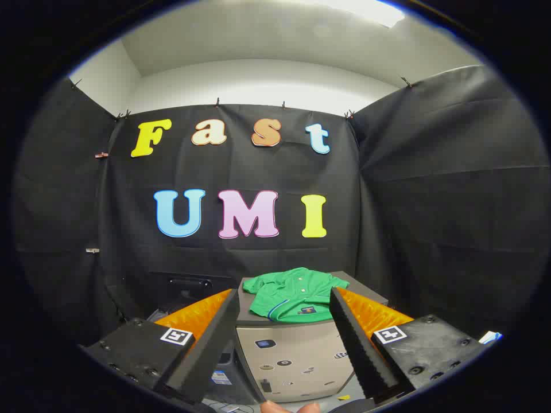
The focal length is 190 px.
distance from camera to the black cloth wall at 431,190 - 0.683 m
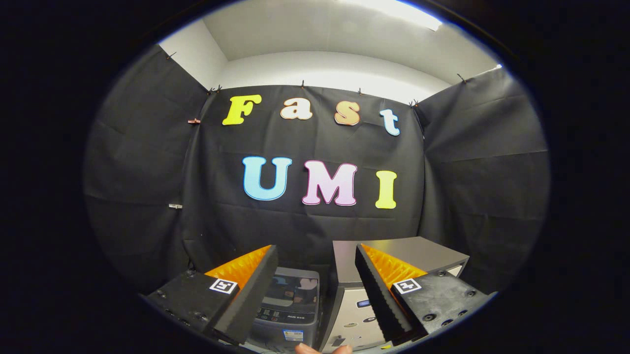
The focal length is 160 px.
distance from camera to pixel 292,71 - 1.062 m
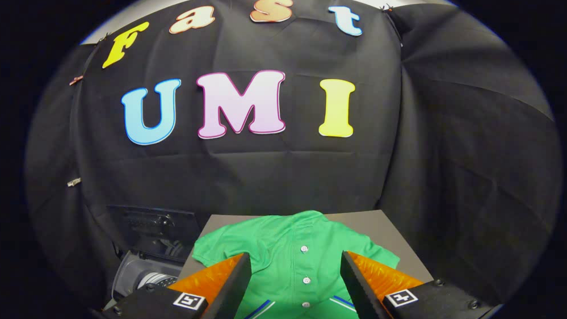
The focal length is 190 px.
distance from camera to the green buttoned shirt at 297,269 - 0.190 m
